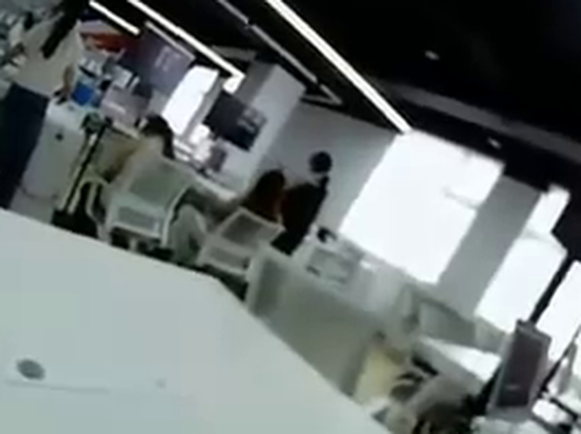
[request] What's the z-distance of the point at (468,393) from the camera? (Unit: m) Answer in a sentence.
[reply] In camera coordinates, the point at (468,393) has a depth of 2.07 m.
[request] camera to the point at (540,255) distance pls
(Unit: m) Answer in a sentence.
[reply] Judging by eye, the point at (540,255) is 4.30 m from the camera.
[request] What's the depth of the point at (310,196) in this frame? (Unit: m) Answer in a sentence.
[reply] In camera coordinates, the point at (310,196) has a depth of 3.71 m.
[request] Work out how much farther the point at (568,38) lies from the camera than the point at (329,351) does. (Unit: m) Use a full sentence.
[reply] The distance from the camera to the point at (568,38) minus the distance to the point at (329,351) comes out to 1.43 m.
[request] which one closer to camera, the point at (345,193) or the point at (180,69)? Answer in a sentence.
[reply] Depth-wise, of the point at (345,193) and the point at (180,69), the nearer is the point at (180,69).
[request] Distance of the point at (329,351) relative to the point at (310,196)? (Unit: m) Answer in a sentence.
[reply] The distance of the point at (310,196) from the point at (329,351) is about 2.58 m.
